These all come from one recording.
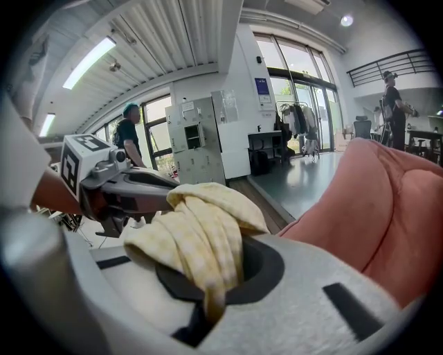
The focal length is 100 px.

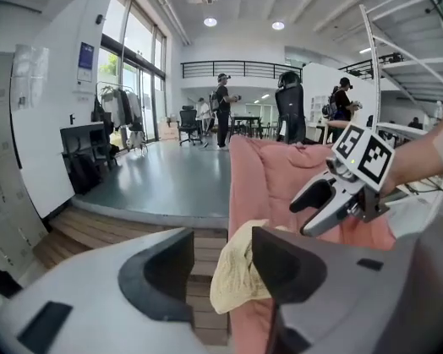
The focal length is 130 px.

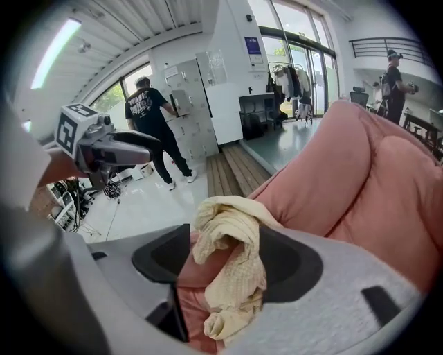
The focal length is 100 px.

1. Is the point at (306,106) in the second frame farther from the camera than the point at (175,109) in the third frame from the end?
yes
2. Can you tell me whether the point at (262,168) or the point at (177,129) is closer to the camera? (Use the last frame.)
the point at (262,168)
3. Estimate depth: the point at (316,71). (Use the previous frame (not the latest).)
355 cm
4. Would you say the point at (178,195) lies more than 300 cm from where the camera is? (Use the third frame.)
no
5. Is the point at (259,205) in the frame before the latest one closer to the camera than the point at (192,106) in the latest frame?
yes
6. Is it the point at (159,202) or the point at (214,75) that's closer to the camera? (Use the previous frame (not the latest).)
the point at (159,202)
